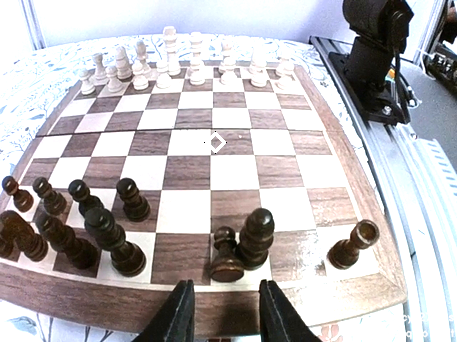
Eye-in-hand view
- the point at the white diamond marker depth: 17.7 cm.
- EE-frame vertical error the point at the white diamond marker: Up: 2.7 cm.
